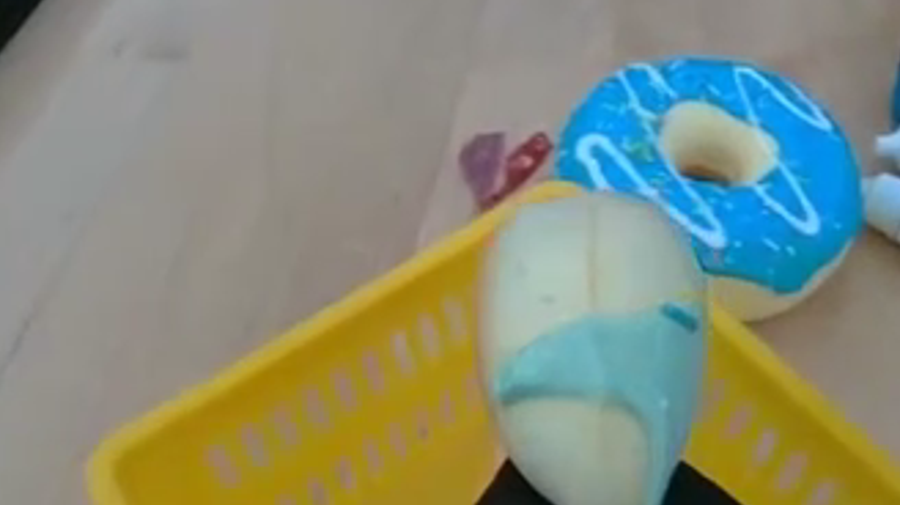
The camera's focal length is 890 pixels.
Question: Which way, left or right, is the wrong direction to pan the camera to centre the pale pastry located at (594,369)?
Answer: left

Question: Which side, right or left, should the arm veer to avoid clipping the pale pastry located at (594,369)?
Answer: left

Question: Where, right or left, would the yellow basket located at (275,492) be in a left-right mirrored copy of the picture?
Answer: right

Question: Is the yellow basket located at (275,492) closer to the image's right edge than to its left edge?
Answer: no

